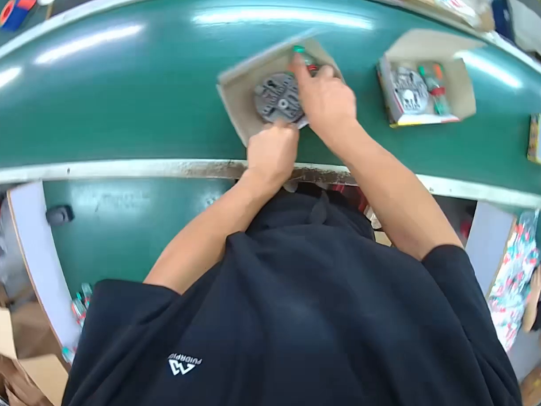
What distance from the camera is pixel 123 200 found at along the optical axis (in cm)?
58.4

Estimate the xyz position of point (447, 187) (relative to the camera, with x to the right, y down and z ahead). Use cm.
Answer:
(43.0, -4.4, 55.9)

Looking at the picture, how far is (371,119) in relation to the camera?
527 mm

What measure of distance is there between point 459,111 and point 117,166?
795 millimetres

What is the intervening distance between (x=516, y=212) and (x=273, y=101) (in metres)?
0.78

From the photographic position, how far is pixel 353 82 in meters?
0.53

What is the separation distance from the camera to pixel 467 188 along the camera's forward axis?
54.7cm

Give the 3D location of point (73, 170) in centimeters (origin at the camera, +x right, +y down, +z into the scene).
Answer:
(-50.6, -9.3, 56.1)

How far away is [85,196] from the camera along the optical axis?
587 mm

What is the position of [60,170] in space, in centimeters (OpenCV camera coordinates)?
(-55.7, -9.6, 56.0)

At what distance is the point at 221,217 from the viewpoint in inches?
14.67

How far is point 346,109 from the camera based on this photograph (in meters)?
0.38

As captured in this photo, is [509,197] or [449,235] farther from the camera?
[509,197]

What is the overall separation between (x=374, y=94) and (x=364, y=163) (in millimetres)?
274

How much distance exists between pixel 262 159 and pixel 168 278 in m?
0.23

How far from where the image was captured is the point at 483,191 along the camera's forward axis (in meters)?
0.55

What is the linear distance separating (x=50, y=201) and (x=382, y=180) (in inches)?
32.40

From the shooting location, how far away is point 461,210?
122.2 cm

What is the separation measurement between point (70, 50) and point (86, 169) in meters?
0.57
